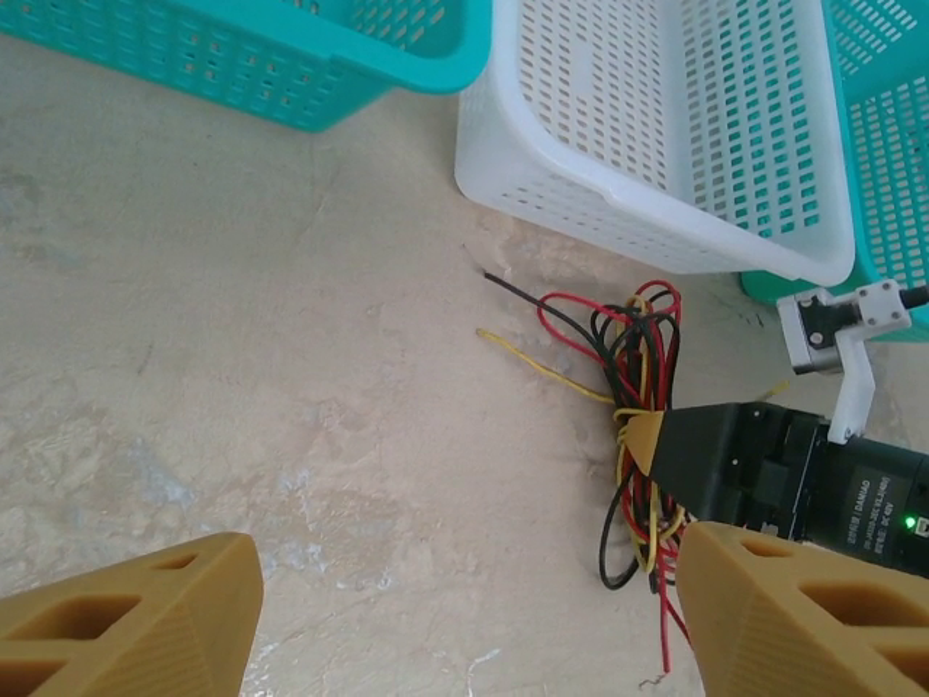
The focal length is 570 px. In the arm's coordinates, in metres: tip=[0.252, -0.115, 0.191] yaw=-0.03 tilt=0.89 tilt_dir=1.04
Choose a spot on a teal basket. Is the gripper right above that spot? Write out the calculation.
Teal basket: pixel (211, 42)
Where the gripper would land: (248, 528)
Gap right in the image ~ -0.047 m
Gap up in the image ~ 0.175 m
Image right, in the arm's axes = (cos(yaw), sin(yaw)) = (cos(-0.03), sin(-0.03)) = (1.000, -0.030)
Image up, in the arm's axes = (-sin(yaw), cos(yaw)) = (0.030, 1.000)
Move = gap right * image right + gap up * image up = -0.047 * (1.000, -0.030) + 0.175 * (0.030, 1.000) = (-0.042, 0.176) m
Goal = tip + move = (0.252, -0.115) + (-0.042, 0.176) = (0.210, 0.061) m
Length of the move = sqrt((-0.042)**2 + 0.176**2) = 0.181 m
Lined up (within 0.02 m)? 0.181 >= 0.02, so no
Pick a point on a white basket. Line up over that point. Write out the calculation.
White basket: pixel (662, 131)
Where the gripper would land: (248, 528)
Gap right in the image ~ 0.272 m
Gap up in the image ~ 0.294 m
Image right, in the arm's axes = (cos(yaw), sin(yaw)) = (cos(-0.03), sin(-0.03)) = (1.000, -0.030)
Image up, in the arm's axes = (-sin(yaw), cos(yaw)) = (0.030, 1.000)
Move = gap right * image right + gap up * image up = 0.272 * (1.000, -0.030) + 0.294 * (0.030, 1.000) = (0.281, 0.286) m
Goal = tip + move = (0.252, -0.115) + (0.281, 0.286) = (0.533, 0.171) m
Length of the move = sqrt(0.281**2 + 0.286**2) = 0.401 m
Lined up before the move (within 0.02 m)? 0.401 >= 0.02, so no
